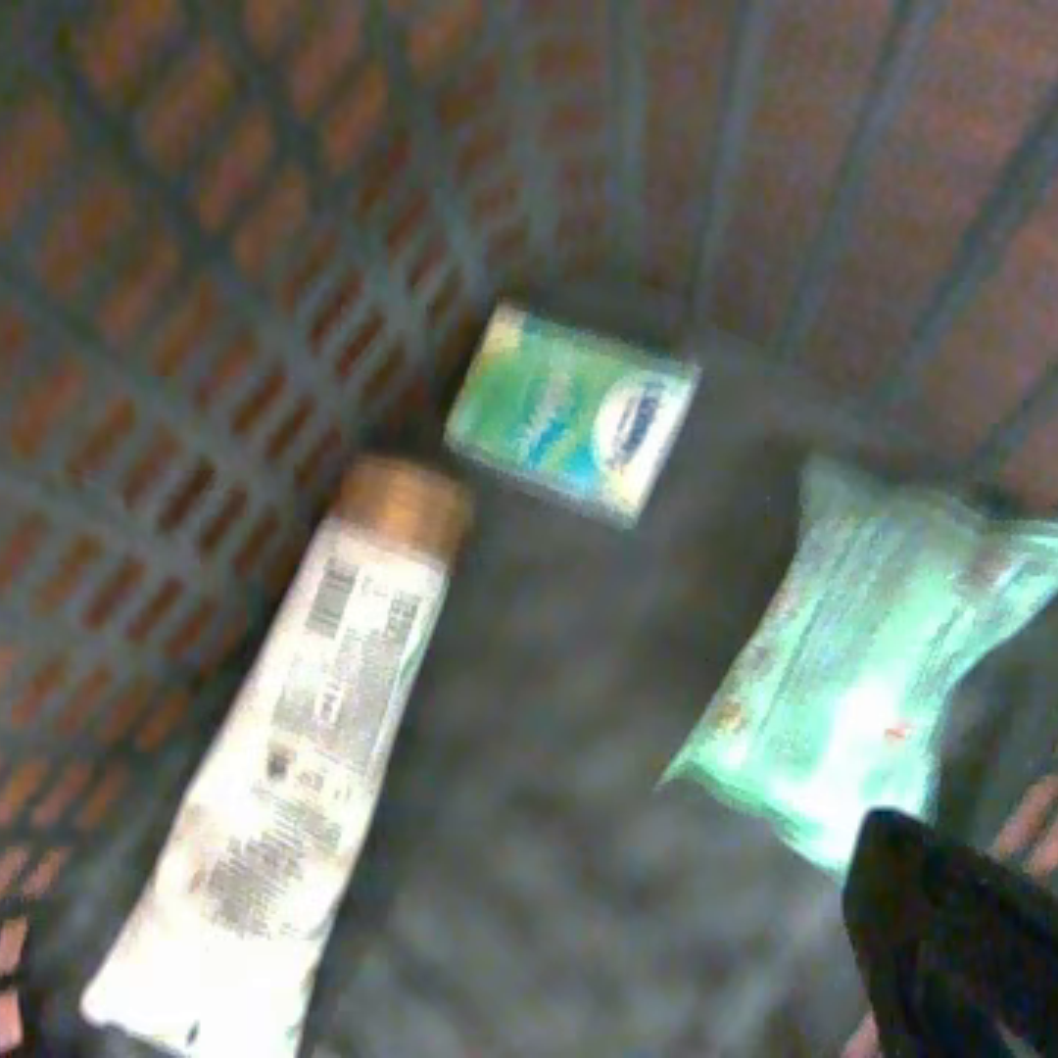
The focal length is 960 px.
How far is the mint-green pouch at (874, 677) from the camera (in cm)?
30.3
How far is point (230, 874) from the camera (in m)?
0.315
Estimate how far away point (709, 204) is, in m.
0.288
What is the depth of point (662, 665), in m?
0.327
